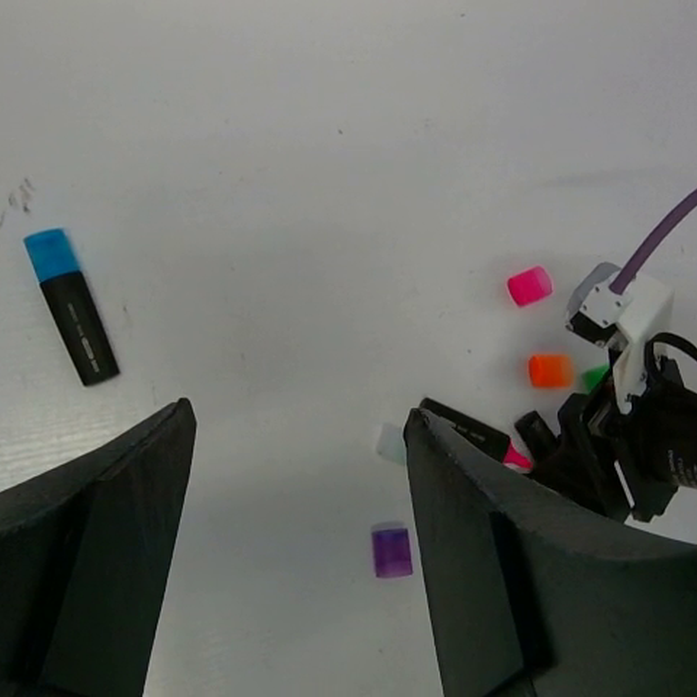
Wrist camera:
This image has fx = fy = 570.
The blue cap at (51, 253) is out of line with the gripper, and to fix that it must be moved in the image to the right.
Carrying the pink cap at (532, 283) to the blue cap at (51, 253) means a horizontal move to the left in the frame.
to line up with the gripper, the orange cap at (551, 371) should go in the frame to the left.
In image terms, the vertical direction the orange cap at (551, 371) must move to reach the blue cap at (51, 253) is up.
